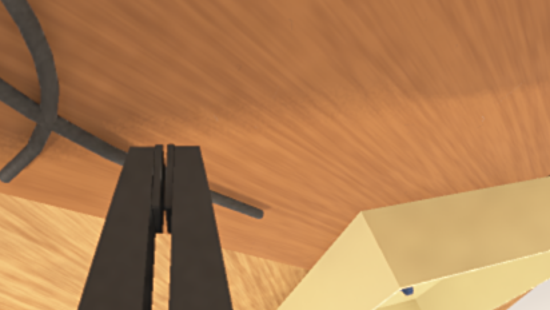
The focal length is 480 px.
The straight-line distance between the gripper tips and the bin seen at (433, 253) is 0.236 m.
